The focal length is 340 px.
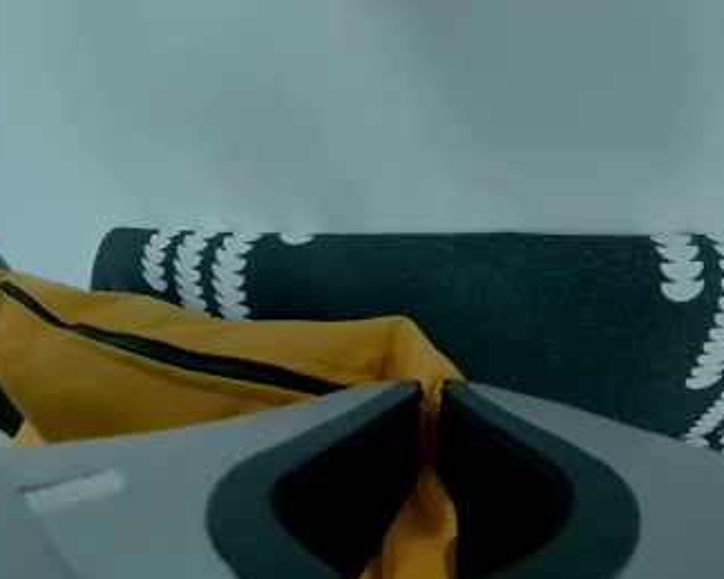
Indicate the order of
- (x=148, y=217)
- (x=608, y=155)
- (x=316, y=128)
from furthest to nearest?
(x=148, y=217)
(x=316, y=128)
(x=608, y=155)

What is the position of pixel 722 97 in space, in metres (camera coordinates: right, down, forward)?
(0.281, -0.142, 0.142)

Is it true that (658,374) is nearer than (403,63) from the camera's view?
No

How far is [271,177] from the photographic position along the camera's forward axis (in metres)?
0.338

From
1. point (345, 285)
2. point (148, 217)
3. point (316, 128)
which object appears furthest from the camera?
point (148, 217)

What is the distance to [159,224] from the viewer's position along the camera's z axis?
45.4cm

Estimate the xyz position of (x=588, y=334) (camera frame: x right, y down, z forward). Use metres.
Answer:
(0.226, 0.054, 0.297)

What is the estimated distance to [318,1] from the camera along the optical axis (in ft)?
0.651

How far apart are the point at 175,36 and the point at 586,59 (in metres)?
0.356

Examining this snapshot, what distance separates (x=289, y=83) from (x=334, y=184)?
0.337 feet

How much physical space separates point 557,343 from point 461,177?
19.7cm

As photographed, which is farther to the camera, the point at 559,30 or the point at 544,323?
the point at 544,323

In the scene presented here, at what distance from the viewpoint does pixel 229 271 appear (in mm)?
383

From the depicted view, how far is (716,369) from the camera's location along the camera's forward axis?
0.860ft

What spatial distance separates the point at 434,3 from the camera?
0.582 ft

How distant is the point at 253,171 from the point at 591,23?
13.14 inches

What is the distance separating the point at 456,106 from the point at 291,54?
14.3 centimetres

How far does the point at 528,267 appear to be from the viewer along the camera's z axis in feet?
0.967

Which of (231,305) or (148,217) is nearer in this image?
(231,305)

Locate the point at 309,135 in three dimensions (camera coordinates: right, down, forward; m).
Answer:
(-0.052, -0.137, 0.289)

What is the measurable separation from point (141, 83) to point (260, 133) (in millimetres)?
152

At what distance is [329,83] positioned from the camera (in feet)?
0.811

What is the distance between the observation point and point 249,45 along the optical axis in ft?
0.786
